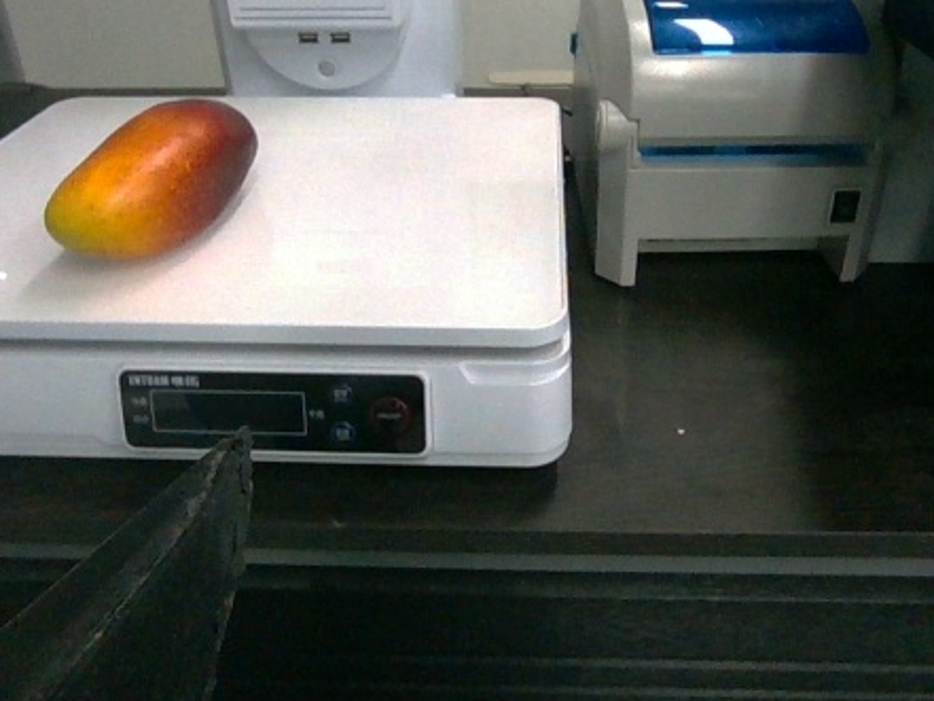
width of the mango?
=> 2.4 in
